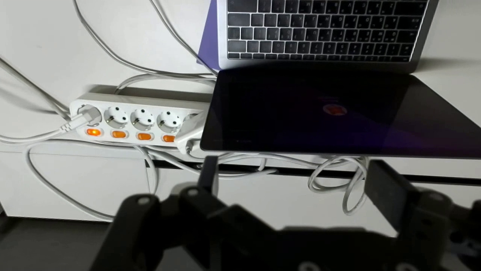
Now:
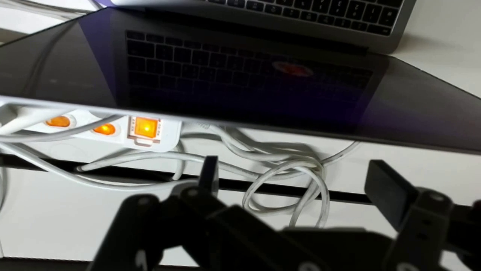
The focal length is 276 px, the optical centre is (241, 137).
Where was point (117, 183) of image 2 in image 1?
[223, 174]
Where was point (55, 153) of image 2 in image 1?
[186, 158]
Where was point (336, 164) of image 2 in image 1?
hidden
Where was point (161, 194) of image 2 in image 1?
[251, 180]
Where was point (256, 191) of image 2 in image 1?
[317, 175]
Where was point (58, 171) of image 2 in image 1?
[189, 168]
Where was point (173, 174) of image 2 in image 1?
[258, 167]
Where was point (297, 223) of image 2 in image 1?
[349, 198]
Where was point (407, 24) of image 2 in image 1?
[422, 52]
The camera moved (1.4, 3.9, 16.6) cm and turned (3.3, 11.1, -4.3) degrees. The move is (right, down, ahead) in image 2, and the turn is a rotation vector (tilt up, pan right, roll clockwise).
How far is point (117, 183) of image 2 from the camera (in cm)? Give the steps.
Same point in image 1: (223, 174)
Lens distortion: small
Corrected for the turn = (223, 174) rotated by (-3.3, -11.1, 4.3) degrees = (164, 188)
Disparity in x = 164 - 117 = 47 px
Pixels from centre = 164 - 241 = -77 px
Depth = (focal length * move right - pixels from centre * move ahead) / disparity = (276 * 1.4 - (-77) * 16.6) / 47 = (386.4 - (-1278.2)) / 47 = 1664.6 / 47 = 35.4 cm
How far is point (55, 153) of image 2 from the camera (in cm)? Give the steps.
Same point in image 1: (186, 158)
Lens distortion: small
Corrected for the turn = (186, 158) rotated by (-3.3, -11.1, 4.3) degrees = (125, 169)
Disparity in x = 125 - 55 = 70 px
Pixels from centre = 125 - 241 = -116 px
Depth = (focal length * move right - pixels from centre * move ahead) / disparity = (276 * 1.4 - (-116) * 16.6) / 70 = (386.4 - (-1925.6)) / 70 = 2312 / 70 = 33.0 cm
